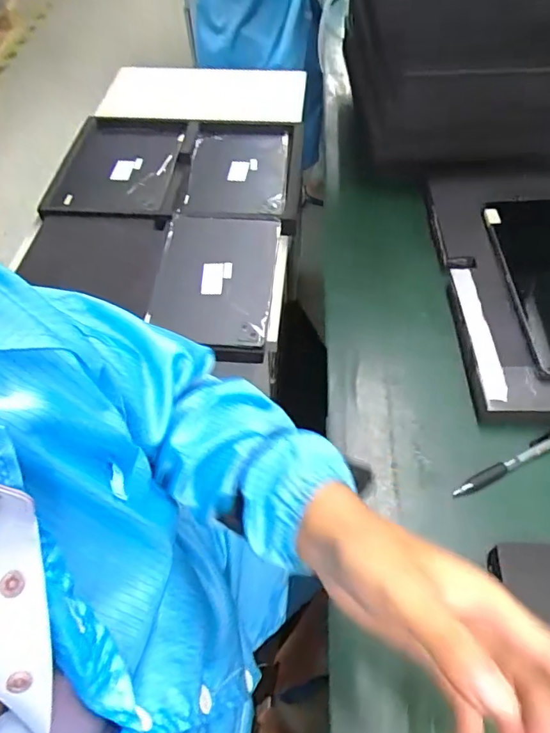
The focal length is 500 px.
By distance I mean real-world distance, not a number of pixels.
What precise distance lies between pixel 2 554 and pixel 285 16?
1.217 meters

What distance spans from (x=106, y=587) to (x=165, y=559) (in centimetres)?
4.7

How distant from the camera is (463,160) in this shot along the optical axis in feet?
2.051

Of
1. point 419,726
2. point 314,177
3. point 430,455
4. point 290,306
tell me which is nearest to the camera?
point 419,726

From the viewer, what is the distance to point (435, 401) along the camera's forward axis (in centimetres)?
49.5

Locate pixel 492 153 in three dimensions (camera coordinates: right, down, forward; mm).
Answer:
(264, -258, 612)

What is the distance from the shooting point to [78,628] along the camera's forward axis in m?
0.261

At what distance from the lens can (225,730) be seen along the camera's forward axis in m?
0.412

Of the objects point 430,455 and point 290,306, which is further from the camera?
point 290,306

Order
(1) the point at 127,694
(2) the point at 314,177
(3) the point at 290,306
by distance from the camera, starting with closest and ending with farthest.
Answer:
1. (1) the point at 127,694
2. (3) the point at 290,306
3. (2) the point at 314,177

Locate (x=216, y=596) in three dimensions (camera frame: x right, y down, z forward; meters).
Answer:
(-0.056, 0.220, 0.483)

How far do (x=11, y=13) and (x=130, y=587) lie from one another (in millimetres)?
2642

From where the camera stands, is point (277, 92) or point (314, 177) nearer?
point (277, 92)

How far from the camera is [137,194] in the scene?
2.784ft

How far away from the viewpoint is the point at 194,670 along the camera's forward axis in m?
0.363

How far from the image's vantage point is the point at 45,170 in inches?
76.29

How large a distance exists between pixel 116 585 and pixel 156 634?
3.10 inches

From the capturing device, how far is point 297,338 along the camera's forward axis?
99.9 cm

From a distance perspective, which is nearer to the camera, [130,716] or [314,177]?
[130,716]

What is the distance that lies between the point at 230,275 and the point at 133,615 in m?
0.494

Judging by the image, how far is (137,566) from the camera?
0.329 meters

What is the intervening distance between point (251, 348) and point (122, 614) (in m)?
0.385

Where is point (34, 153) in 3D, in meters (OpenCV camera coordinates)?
(-0.931, -0.825, 1.950)
